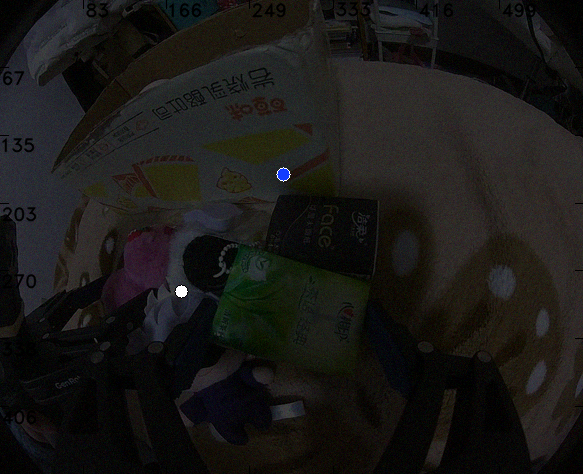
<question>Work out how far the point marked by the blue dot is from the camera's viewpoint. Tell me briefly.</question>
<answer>Approximately 123 mm.</answer>
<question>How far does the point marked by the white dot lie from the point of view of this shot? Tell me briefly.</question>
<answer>I'd say 124 mm.</answer>
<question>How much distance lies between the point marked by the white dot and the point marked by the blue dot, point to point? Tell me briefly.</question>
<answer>The distance is about 93 mm.</answer>
